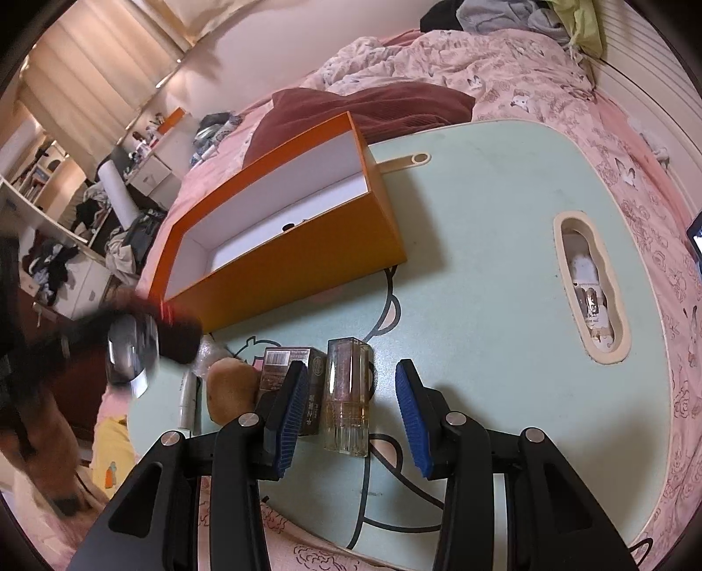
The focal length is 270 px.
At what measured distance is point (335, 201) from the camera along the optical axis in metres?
0.24

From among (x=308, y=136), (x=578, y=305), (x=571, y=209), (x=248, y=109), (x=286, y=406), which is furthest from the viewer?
(x=248, y=109)

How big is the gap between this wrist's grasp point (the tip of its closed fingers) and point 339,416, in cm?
3.6

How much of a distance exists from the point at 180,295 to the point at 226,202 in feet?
0.40

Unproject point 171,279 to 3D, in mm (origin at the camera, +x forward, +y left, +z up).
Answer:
(270, 215, 23)

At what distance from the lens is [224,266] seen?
0.17 m

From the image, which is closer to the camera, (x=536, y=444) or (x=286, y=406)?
(x=536, y=444)

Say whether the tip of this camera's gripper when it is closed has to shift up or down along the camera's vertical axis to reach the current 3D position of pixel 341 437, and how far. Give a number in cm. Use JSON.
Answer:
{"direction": "down", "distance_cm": 4.3}

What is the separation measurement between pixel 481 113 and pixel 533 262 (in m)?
0.45

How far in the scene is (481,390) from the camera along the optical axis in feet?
0.42

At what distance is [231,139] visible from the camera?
110.5 cm

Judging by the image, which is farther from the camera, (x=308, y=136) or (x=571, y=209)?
(x=308, y=136)

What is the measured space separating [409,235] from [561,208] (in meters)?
0.12

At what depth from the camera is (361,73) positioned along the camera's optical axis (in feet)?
1.98

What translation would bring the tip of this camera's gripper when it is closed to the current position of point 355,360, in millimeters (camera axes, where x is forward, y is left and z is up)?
(31, -1, -1)

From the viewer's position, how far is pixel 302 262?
17.4cm

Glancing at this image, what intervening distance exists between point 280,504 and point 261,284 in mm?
162

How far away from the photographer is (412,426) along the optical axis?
0.264ft

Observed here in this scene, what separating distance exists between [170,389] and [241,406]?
0.534 feet

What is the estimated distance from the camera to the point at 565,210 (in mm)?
140

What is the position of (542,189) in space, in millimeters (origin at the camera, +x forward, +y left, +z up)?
(154, -145, 83)

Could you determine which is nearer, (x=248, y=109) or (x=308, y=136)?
(x=308, y=136)

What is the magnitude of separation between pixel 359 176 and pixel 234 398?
0.22 m

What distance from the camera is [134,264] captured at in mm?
1360

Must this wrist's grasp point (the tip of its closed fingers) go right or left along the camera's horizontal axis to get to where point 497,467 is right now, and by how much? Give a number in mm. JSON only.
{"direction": "right", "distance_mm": 41}

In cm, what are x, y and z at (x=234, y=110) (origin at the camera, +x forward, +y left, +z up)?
(118.8, 68.9, 110.1)

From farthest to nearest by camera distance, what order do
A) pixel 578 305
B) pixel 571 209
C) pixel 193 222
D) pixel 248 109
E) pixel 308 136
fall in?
pixel 248 109 → pixel 193 222 → pixel 308 136 → pixel 571 209 → pixel 578 305
